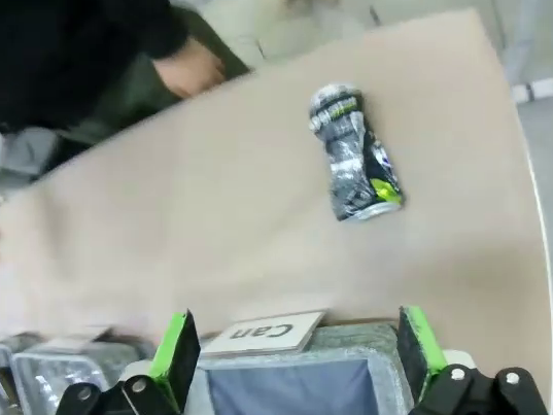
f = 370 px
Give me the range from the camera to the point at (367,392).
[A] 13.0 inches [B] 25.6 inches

[A]

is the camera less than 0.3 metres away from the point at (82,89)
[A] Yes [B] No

[B]

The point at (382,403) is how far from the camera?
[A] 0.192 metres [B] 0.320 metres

[B]

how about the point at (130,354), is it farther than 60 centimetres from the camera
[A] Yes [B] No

[B]

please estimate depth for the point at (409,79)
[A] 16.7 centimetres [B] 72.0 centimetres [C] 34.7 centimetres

[C]

